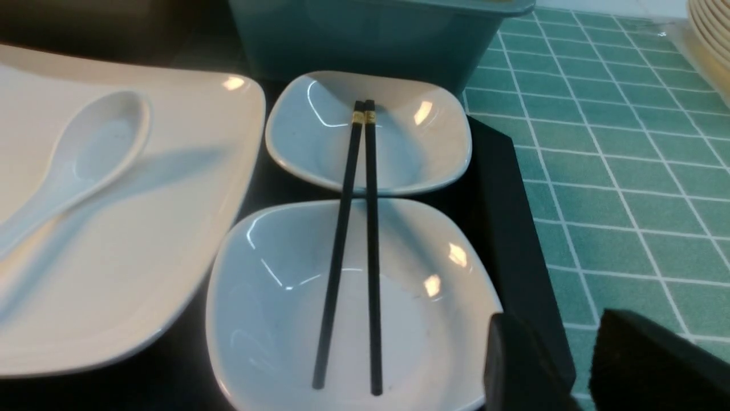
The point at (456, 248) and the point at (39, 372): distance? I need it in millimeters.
186
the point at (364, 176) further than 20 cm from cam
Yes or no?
Yes.
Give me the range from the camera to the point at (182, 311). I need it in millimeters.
235
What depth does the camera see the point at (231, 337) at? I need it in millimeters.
227
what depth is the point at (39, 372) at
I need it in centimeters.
20.6
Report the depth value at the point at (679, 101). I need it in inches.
18.1
